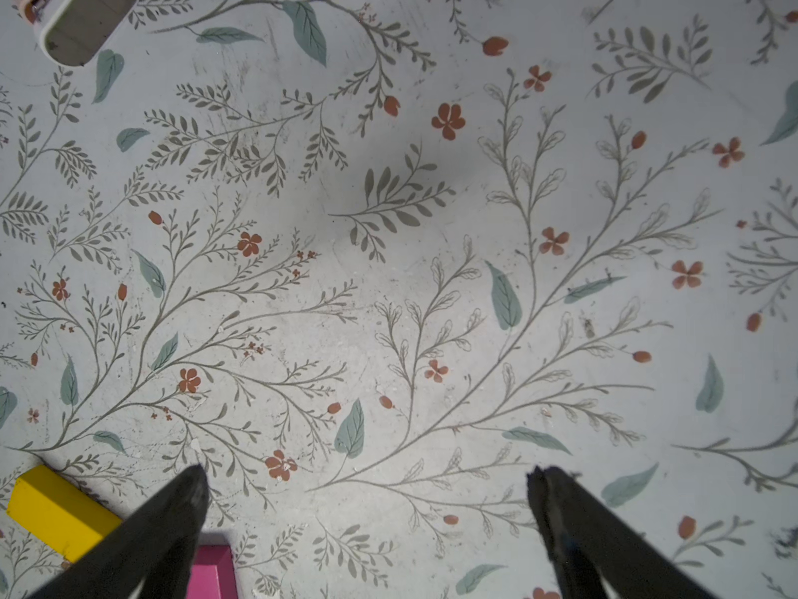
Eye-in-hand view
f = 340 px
- Sideways, where's the short magenta block at pixel (x=213, y=568) compared to the fingertips?
- Roughly 9.9 cm left for the short magenta block at pixel (x=213, y=568).
- With 10 cm more along my pointing direction, would I still be short of the short magenta block at pixel (x=213, y=568)? Return a boolean.
- False
- What forward distance along the gripper's pointing direction separates the fingertips from the yellow block at pixel (x=50, y=508)?
- Looks like 7.0 cm.
- What move in the plane perpendicular to the gripper's axis makes the tool tip face the yellow block at pixel (x=50, y=508) head-on?
- The offset is 21.0 cm left and 12.2 cm down.
